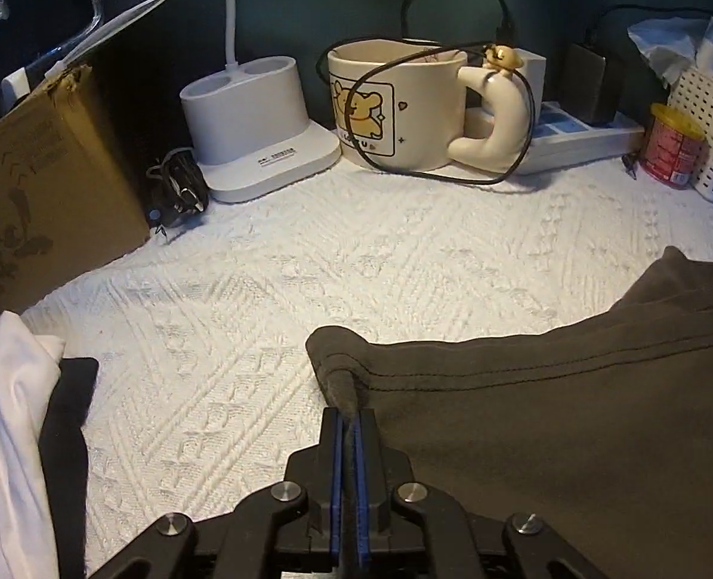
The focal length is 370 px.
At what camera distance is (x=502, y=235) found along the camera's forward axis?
19.8 cm

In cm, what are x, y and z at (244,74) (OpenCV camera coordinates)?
(-8.1, -16.2, 23.0)

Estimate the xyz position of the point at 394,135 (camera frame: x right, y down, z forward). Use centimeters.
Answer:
(2.5, -10.2, 22.5)

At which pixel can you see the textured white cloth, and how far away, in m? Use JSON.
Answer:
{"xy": [349, 266], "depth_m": 0.189}

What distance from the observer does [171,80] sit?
22.9cm

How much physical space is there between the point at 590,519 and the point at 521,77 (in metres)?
0.24

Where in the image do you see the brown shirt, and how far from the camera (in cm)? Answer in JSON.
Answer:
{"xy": [588, 440], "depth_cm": 10.0}

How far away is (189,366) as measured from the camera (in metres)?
0.16

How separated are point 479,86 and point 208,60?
0.20 m

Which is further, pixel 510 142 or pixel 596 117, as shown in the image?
pixel 596 117

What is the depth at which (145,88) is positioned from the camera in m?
0.22

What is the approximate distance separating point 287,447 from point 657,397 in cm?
14.6

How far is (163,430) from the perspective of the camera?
13.5 cm

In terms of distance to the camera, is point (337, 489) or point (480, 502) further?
point (480, 502)

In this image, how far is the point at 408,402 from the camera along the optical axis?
0.13 m

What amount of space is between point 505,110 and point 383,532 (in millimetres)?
224

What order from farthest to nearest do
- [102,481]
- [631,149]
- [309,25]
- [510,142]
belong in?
[631,149] > [309,25] > [510,142] > [102,481]

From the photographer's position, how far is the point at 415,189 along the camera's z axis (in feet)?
0.76

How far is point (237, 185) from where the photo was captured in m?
0.23
